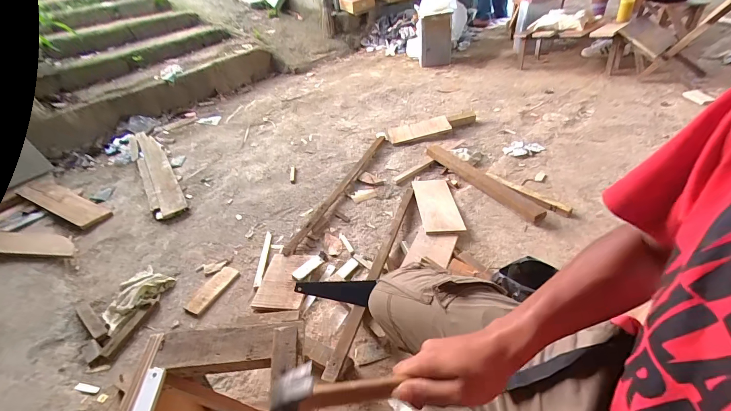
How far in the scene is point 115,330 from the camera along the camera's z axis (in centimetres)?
88.9

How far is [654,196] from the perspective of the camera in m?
0.309

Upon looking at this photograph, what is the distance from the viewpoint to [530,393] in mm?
401

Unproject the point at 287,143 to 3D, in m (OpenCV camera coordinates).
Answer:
(-0.431, -0.344, 1.737)

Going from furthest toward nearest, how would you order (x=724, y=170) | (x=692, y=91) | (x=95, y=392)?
(x=692, y=91) > (x=95, y=392) > (x=724, y=170)

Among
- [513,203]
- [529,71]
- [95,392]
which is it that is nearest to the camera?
[95,392]

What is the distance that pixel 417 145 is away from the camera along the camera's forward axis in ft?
4.885

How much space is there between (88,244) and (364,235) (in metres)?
1.071

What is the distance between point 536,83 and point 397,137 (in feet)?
3.334

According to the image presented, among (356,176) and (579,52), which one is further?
(579,52)

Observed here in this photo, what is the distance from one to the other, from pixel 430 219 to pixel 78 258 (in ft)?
4.197

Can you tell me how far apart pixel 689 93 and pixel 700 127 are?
1.911m

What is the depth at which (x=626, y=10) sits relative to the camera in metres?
1.845

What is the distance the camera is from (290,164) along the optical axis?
1520 millimetres

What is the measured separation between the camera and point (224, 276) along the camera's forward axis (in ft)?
3.253

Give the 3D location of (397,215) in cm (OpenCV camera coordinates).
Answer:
(11.0, 3.5, 108.4)

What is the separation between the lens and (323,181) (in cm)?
138.6

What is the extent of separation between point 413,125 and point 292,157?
25.37 inches

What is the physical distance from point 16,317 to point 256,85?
207.8cm

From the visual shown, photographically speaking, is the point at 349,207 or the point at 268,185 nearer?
the point at 349,207

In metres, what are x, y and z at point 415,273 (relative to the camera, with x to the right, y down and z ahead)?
(0.100, 0.137, 0.631)

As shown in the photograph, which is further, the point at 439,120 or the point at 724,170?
the point at 439,120

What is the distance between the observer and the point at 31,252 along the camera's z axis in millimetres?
1149
